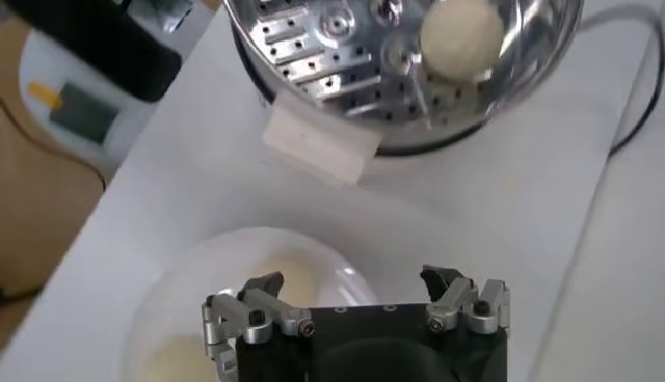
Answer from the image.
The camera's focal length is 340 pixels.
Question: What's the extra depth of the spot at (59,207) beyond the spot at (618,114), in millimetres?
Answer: 594

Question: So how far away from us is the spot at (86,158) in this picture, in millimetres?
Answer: 903

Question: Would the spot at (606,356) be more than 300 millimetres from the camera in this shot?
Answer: yes

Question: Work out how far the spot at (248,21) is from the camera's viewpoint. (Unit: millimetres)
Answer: 313

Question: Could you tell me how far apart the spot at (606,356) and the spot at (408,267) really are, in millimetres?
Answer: 303

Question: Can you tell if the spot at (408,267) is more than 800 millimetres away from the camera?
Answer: no

